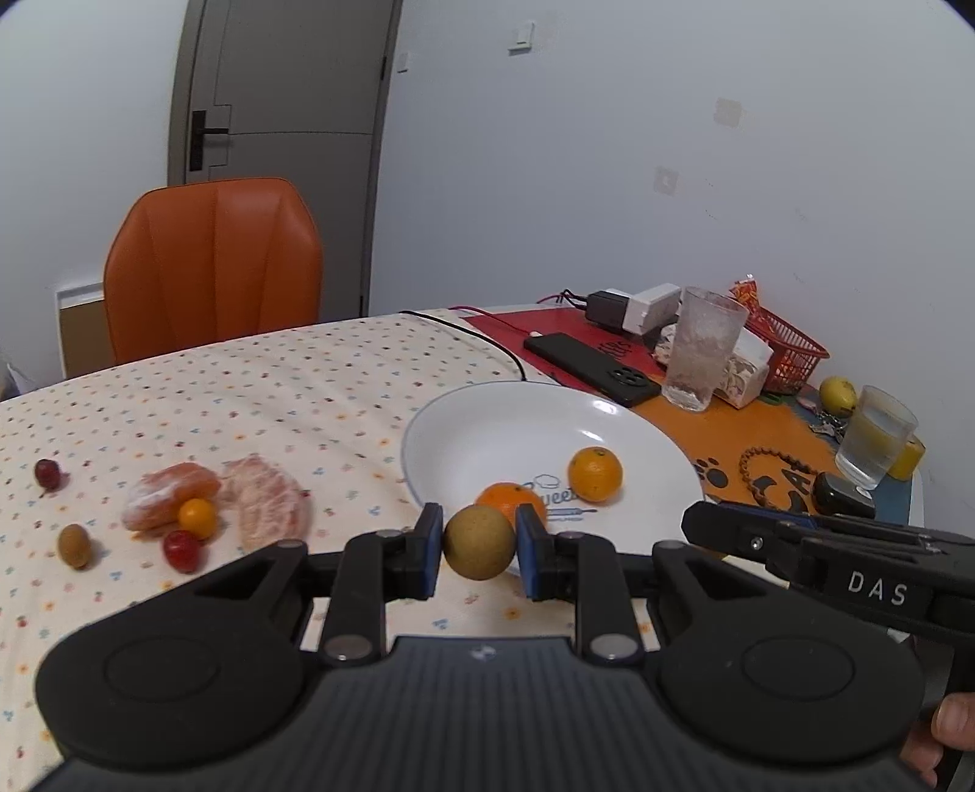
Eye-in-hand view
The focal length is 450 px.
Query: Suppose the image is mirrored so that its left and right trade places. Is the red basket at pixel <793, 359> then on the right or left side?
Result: left
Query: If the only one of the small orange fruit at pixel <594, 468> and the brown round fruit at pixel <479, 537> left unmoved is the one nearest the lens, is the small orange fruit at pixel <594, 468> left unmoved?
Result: no
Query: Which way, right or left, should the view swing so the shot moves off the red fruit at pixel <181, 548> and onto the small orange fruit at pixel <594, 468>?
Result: right
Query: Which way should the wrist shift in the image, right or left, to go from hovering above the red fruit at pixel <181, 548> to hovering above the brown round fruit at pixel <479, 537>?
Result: right
